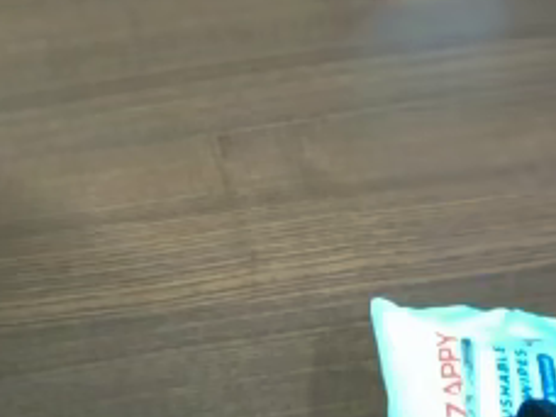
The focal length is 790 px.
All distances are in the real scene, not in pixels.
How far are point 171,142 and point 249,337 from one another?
11.6cm

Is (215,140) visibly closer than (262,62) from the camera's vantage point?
Yes

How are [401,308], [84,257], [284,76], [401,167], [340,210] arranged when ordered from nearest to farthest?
1. [401,308]
2. [84,257]
3. [340,210]
4. [401,167]
5. [284,76]

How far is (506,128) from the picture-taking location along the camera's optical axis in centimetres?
39.6

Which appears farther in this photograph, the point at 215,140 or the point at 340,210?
the point at 215,140

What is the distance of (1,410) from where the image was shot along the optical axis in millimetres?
258

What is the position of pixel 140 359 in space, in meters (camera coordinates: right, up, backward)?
(-0.049, -0.054, -0.281)

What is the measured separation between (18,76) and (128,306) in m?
0.171

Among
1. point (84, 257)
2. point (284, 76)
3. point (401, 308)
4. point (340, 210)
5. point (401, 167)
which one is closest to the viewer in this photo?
point (401, 308)

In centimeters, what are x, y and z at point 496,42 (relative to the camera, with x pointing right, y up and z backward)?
(11.2, 8.9, -45.1)

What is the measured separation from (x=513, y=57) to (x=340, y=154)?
4.99 inches

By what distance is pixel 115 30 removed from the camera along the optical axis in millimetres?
442

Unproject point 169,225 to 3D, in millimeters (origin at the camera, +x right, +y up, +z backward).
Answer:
(-46, -7, -330)

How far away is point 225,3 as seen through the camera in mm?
470

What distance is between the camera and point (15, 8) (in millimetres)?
455

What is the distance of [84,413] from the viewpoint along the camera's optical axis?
262 mm

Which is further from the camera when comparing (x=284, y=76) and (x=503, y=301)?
(x=284, y=76)

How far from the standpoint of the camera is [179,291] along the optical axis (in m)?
0.305

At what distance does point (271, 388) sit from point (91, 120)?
169 mm

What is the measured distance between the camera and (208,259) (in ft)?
1.045

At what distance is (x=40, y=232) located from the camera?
32.1cm
